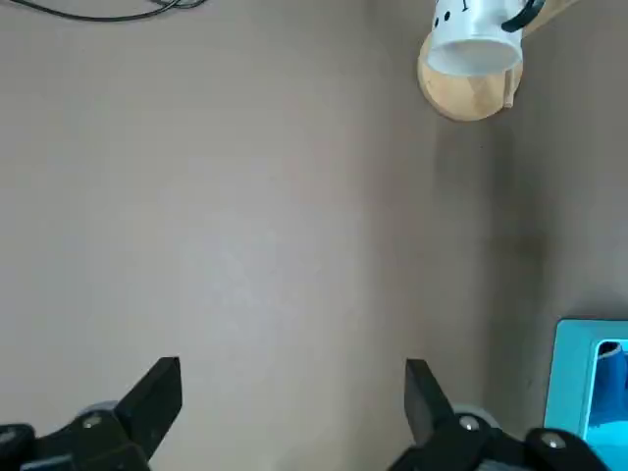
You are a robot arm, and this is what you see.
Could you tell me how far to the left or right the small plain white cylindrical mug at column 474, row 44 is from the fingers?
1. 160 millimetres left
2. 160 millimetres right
2

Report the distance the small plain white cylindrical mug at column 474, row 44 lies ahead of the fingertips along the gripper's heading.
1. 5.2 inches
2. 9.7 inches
2

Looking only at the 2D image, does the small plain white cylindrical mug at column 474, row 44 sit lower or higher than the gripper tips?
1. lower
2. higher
2

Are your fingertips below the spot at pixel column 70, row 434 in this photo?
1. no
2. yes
1

